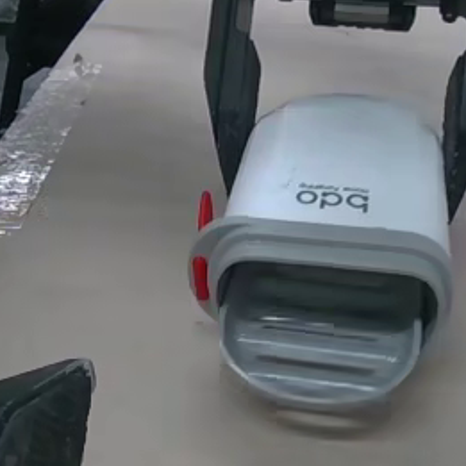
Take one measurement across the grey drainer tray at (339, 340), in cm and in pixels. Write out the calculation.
Physical size ≈ 5.4 cm
Edges: (222, 330), (419, 347)
Size in pixels = √((419 - 222)² + (347 - 330)²) = 198 px
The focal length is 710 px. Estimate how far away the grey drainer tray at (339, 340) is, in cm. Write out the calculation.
Distance from the camera = focal length · physical size / size in pixels = 710 · 5.4 / 198 = 19.4 cm
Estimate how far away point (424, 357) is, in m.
0.221
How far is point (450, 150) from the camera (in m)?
0.229
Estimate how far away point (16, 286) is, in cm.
23.2
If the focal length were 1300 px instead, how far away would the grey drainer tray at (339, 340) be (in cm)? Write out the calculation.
Distance from the camera = focal length · physical size / size in pixels = 1300 · 5.4 / 198 = 35.5 cm
